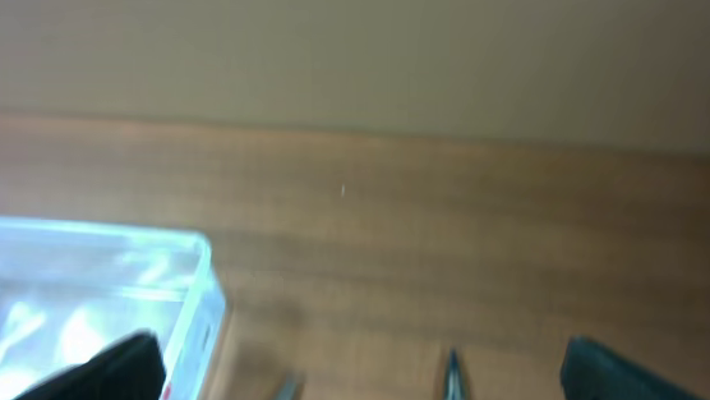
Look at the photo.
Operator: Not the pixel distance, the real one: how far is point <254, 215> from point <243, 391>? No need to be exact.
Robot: Around 202 mm, point to point.
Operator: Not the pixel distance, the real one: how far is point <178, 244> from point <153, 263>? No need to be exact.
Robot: Around 67 mm, point to point.
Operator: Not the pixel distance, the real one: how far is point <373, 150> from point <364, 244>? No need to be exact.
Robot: Around 157 mm, point to point.
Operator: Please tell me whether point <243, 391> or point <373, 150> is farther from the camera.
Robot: I'd go with point <373, 150>.
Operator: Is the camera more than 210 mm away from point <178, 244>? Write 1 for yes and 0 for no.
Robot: 1
